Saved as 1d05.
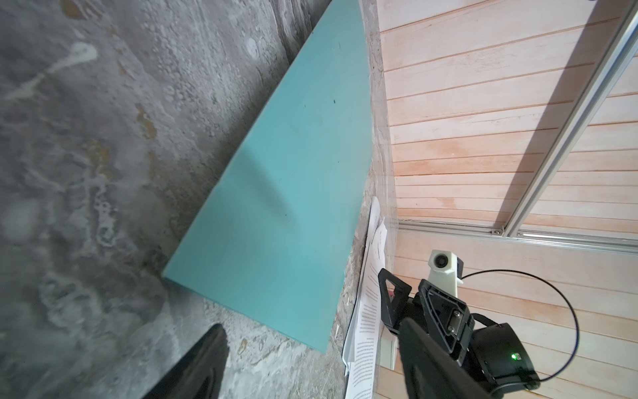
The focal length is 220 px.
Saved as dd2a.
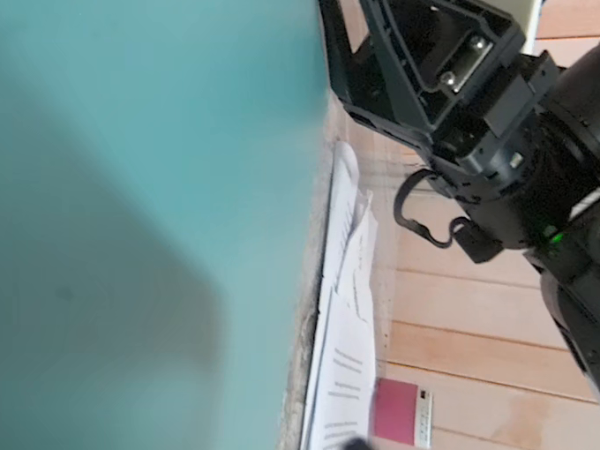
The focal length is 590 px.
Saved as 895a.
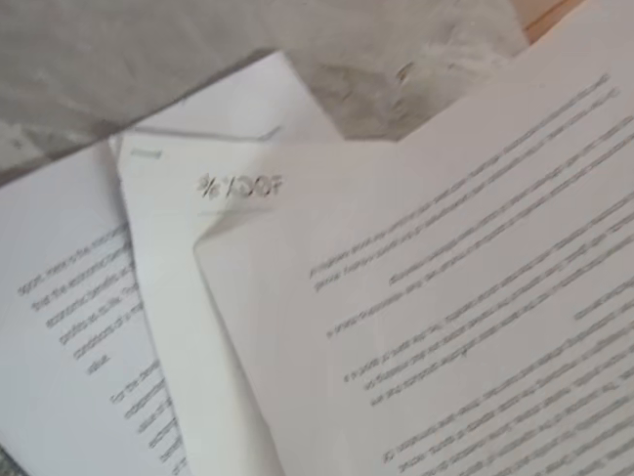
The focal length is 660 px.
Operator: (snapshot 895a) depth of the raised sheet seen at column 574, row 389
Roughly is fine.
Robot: Looks like 20 centimetres.
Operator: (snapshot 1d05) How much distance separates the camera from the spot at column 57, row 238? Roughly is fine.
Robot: Somewhere near 7 centimetres.
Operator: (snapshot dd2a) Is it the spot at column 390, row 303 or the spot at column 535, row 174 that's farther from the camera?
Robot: Probably the spot at column 390, row 303.
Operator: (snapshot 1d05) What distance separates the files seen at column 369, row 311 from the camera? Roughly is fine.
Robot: Roughly 47 centimetres.
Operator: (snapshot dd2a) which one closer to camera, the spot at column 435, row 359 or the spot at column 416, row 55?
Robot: Looks like the spot at column 416, row 55.
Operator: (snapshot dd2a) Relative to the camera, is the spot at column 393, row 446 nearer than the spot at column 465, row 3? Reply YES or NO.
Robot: NO
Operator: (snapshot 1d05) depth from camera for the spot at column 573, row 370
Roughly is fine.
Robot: The depth is 62 centimetres.
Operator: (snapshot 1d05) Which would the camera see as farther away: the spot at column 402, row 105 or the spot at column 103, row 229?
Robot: Farther: the spot at column 402, row 105
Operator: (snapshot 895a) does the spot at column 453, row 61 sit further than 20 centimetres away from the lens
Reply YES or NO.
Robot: YES
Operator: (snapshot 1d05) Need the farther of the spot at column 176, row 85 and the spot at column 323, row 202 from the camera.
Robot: The more distant is the spot at column 323, row 202.
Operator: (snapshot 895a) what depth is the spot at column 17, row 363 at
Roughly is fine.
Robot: It's 24 centimetres away.
